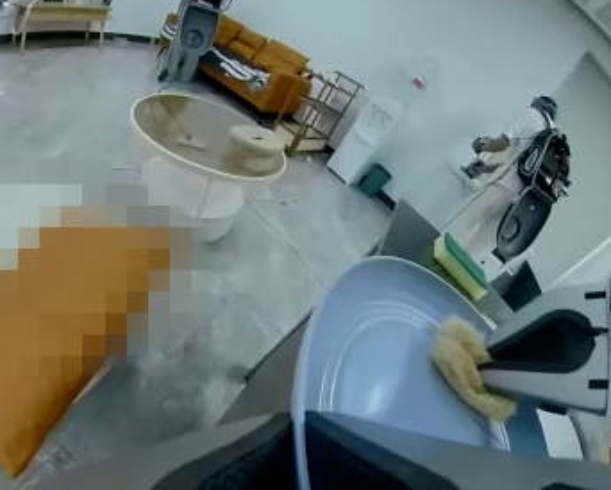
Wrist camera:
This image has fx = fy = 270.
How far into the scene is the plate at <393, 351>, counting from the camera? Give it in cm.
17.0 cm.
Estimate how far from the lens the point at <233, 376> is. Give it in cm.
80.3 cm.
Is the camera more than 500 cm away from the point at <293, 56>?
No.
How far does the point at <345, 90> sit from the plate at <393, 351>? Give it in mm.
2732 mm.
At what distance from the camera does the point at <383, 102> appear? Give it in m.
2.181 m.
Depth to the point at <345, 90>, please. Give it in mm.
2408 mm.
